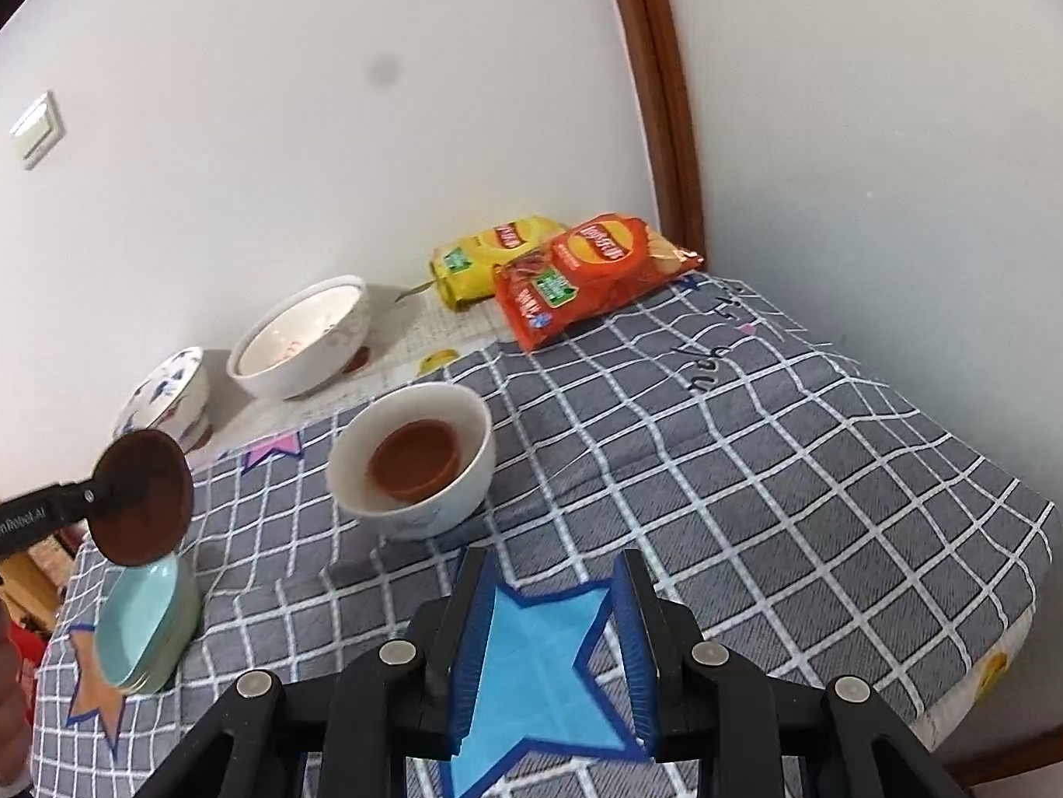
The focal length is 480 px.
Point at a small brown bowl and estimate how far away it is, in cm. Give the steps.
Pixel: (412, 463)
Opposite edges: (377, 487), (455, 435)
Size in pixels = sqrt((455 - 377)^2 + (487 - 435)^2) = 94 px
True size: about 6.9 cm
Depth = focal length * true size / size in pixels = 480 * 6.9 / 94 = 35.2 cm
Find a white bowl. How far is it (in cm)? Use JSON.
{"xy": [437, 400], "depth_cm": 35.5}
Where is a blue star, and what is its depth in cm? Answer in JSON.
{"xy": [541, 699], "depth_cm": 23.5}
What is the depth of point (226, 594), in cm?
31.1
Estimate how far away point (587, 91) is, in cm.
52.3
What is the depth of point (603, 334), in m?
0.451
